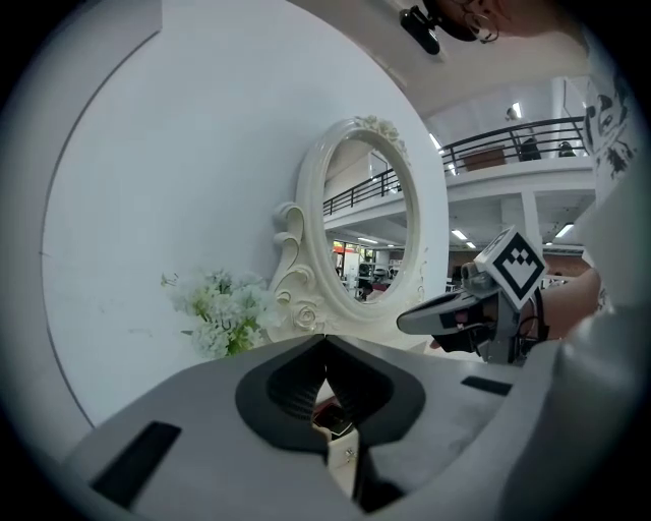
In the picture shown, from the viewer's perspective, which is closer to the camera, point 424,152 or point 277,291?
point 277,291

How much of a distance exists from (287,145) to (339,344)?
417 millimetres

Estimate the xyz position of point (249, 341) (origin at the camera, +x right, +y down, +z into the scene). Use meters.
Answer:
(-0.099, 0.107, 0.179)

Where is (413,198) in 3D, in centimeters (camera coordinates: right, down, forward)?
(37.6, -26.4, 57.5)

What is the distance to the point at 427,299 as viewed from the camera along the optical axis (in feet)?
2.210

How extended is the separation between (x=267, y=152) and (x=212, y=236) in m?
0.224

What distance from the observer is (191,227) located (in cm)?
24.1

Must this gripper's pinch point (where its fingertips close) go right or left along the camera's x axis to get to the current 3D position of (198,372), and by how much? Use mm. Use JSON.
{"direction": "left", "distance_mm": 67}

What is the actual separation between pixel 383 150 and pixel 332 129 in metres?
0.270

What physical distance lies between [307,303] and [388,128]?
0.643m

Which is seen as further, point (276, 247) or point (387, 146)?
point (387, 146)

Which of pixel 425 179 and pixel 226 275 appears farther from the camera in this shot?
pixel 425 179

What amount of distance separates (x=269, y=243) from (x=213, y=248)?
116 millimetres

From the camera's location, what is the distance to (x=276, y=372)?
6.1cm

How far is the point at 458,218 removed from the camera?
308.9cm

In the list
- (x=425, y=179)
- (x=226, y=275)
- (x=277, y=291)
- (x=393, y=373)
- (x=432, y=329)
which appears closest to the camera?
(x=393, y=373)

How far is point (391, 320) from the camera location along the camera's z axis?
1.672 ft

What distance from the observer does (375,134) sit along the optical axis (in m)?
0.429

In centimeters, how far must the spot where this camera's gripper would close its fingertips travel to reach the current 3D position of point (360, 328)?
36.4

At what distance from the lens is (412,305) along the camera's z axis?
0.581 metres

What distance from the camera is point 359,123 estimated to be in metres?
0.378

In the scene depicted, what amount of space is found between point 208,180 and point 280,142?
18.7cm

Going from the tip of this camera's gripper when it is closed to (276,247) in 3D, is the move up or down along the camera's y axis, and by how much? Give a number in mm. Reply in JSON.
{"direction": "up", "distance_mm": 83}

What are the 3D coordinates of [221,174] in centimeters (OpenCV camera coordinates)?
(-21.3, -17.9, 25.8)

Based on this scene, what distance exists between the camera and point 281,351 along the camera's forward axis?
0.081 m

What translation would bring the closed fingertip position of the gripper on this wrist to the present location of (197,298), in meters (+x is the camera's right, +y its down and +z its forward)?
(-0.160, -0.008, 0.041)

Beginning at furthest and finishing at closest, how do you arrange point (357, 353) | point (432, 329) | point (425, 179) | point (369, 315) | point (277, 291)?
point (425, 179) → point (369, 315) → point (277, 291) → point (432, 329) → point (357, 353)
